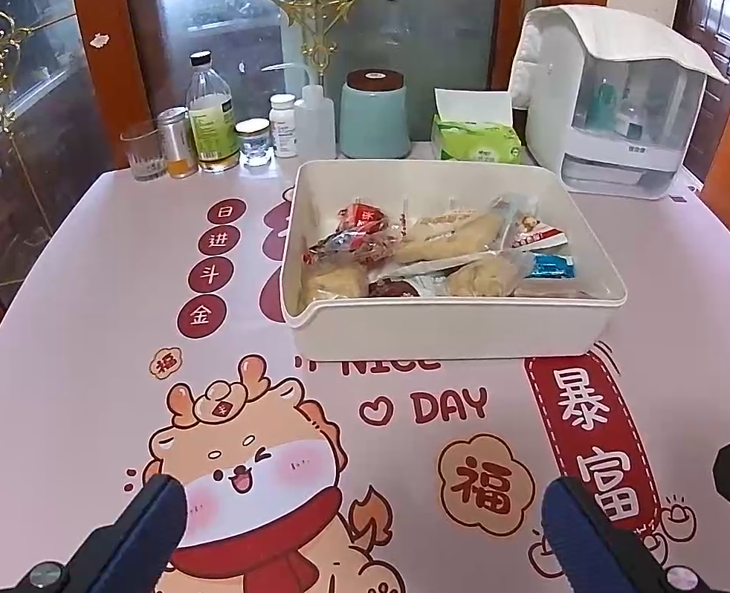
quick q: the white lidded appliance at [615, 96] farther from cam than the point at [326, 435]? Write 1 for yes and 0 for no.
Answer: 1
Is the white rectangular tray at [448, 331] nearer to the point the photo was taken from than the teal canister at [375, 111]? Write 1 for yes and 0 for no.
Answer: 1
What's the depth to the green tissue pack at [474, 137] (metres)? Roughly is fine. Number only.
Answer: 0.66
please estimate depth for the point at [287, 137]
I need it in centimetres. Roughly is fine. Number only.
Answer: 69
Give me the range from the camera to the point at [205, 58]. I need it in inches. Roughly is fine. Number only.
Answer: 23
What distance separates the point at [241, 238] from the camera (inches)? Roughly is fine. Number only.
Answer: 22
